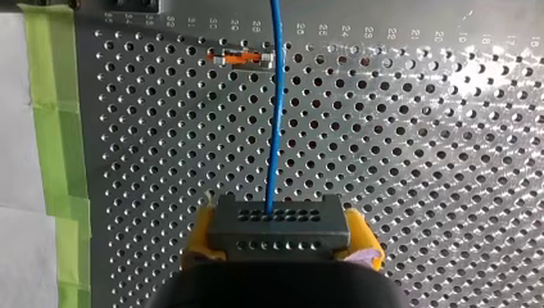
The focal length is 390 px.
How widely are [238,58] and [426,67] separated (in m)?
0.210

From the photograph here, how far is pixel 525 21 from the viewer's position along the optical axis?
0.325 m

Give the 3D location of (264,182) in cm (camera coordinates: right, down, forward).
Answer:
(-0.9, 1.8, 39.2)

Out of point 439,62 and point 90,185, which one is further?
point 90,185

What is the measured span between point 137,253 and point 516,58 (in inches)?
16.49

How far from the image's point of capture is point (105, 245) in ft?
1.411

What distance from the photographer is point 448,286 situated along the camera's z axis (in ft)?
1.313

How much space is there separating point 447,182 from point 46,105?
1.321 feet

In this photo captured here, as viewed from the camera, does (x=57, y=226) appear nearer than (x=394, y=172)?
No

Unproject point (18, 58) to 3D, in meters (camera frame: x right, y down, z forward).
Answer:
(-0.251, -0.105, 0.381)

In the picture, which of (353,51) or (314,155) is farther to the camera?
(314,155)

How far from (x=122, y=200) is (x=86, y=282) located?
117mm

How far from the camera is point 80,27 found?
1.202ft

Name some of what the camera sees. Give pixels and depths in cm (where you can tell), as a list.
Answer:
- perforated table [493,71]: 33.9 cm
- cable [276,109]
- connector [279,230]

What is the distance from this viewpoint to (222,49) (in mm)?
359

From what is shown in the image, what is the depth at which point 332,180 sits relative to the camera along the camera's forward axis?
1.252ft

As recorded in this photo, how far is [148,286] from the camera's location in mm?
439

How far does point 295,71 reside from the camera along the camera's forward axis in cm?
35.7
